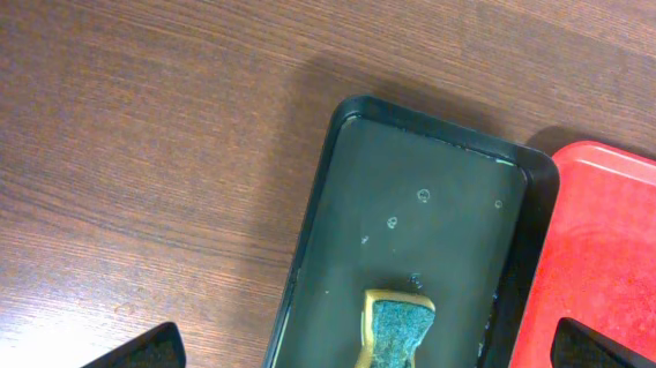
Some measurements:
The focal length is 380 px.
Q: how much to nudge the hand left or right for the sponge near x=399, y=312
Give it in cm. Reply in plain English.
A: Centering the tool tip on the sponge near x=399, y=312 calls for a sideways translation of 2.2 cm right.
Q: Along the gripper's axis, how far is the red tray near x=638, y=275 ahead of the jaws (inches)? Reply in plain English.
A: Moving straight along its axis, the tool tip reaches the level of the red tray near x=638, y=275 after 8.7 in.
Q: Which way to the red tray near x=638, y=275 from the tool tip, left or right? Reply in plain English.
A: Relative to the gripper, the red tray near x=638, y=275 is on the right.
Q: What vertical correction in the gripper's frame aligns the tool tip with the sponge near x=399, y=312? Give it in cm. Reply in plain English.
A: The up/down offset of the sponge near x=399, y=312 from the tool axis, in the end effector's frame, is 12.9 cm down.
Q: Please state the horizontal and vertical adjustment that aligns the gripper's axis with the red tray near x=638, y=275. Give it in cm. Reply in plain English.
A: The sideways and vertical offset from the gripper's axis to the red tray near x=638, y=275 is 25.5 cm right and 14.1 cm down.
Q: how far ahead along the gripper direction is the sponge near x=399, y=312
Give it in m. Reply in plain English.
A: Measured along the approach axis, the fingertips are short of the sponge near x=399, y=312 by 0.157 m.
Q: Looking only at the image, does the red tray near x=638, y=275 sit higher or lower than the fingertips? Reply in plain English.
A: In the image, the red tray near x=638, y=275 appears higher than the fingertips.
